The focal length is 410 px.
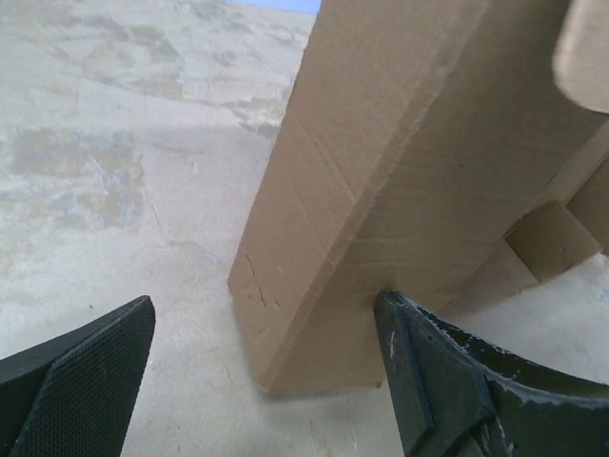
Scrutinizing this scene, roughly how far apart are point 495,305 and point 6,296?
307 millimetres

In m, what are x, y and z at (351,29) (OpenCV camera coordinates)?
(0.014, -0.060, 0.123)

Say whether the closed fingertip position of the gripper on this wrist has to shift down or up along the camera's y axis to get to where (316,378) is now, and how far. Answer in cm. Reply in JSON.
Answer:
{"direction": "down", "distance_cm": 4.0}

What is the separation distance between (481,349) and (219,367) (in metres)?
0.14

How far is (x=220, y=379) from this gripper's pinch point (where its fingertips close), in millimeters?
79

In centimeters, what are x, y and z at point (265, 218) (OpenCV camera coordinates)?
(-1.6, -0.4, 16.9)

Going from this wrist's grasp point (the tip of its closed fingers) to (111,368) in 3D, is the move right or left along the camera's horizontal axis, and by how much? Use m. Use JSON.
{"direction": "left", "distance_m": 0.039}

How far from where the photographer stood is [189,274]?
230 mm

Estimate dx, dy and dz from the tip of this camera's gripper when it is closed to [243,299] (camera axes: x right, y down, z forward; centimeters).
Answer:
(-1.6, 0.7, 4.0)

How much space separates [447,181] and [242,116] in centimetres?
24.5

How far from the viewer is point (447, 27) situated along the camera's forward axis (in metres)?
0.09

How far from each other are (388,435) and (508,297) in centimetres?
16.0

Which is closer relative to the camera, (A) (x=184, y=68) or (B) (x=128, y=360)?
(B) (x=128, y=360)

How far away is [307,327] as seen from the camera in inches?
5.98

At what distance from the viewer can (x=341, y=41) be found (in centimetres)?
12.7

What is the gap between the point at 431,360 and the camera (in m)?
0.10

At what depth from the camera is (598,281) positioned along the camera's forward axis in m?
0.37

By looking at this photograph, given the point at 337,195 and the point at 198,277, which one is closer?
the point at 337,195

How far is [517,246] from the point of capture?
1.148 feet

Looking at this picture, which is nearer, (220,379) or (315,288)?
(315,288)

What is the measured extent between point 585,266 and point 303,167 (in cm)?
35.4

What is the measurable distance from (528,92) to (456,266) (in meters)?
0.07

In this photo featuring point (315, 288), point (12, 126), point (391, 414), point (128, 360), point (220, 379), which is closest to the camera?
point (128, 360)

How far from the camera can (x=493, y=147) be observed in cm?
11.5

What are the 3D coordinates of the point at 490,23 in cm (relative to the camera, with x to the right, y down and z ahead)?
(4.1, -4.5, 9.1)

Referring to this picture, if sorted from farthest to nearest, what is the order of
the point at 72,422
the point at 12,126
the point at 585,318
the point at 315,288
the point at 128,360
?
the point at 585,318 → the point at 12,126 → the point at 315,288 → the point at 128,360 → the point at 72,422

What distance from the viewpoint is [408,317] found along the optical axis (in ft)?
0.41
